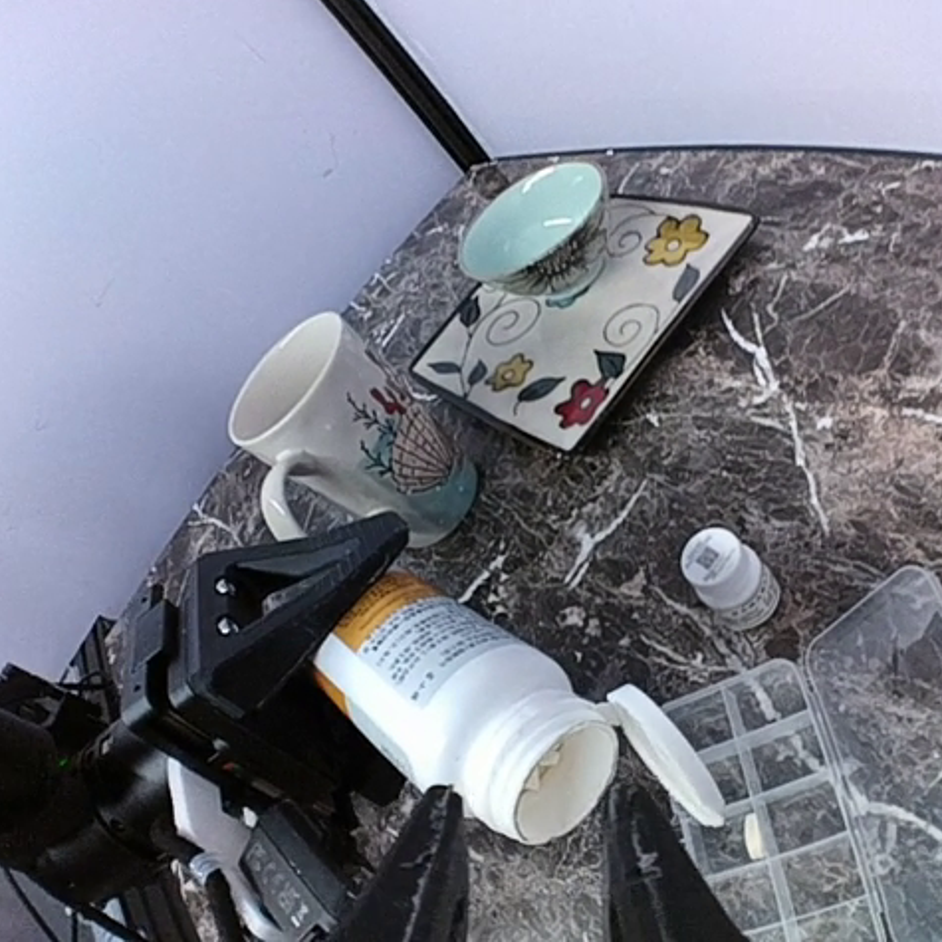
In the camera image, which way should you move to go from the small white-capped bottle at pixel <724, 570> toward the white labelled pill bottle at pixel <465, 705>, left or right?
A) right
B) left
B
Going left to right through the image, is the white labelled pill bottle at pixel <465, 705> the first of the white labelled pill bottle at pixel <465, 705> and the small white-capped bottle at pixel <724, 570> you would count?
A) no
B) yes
B
